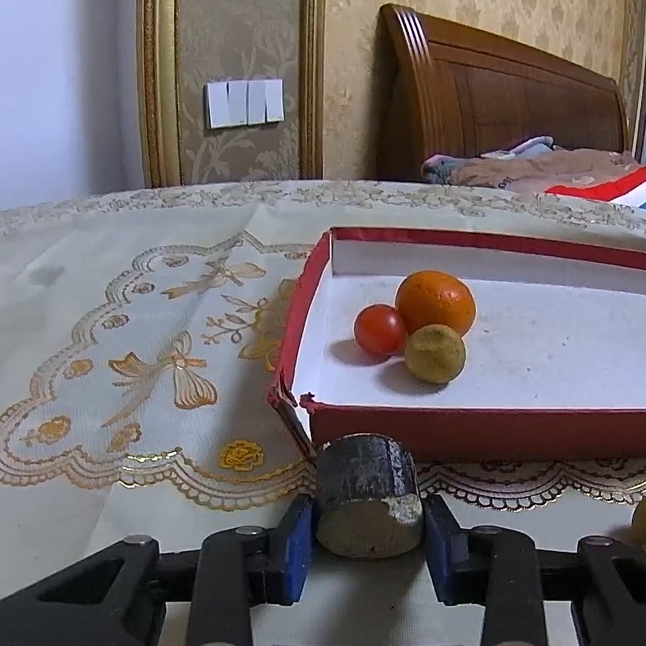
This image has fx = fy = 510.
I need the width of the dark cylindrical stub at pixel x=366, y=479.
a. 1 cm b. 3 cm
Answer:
b. 3 cm
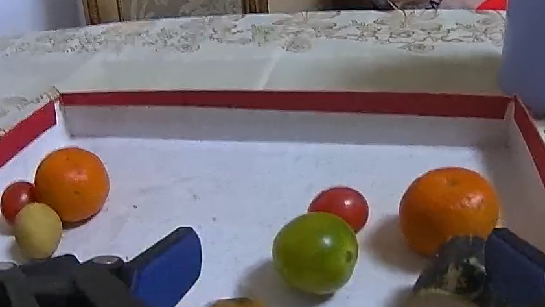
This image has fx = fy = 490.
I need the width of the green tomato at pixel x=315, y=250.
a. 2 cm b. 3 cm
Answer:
b. 3 cm
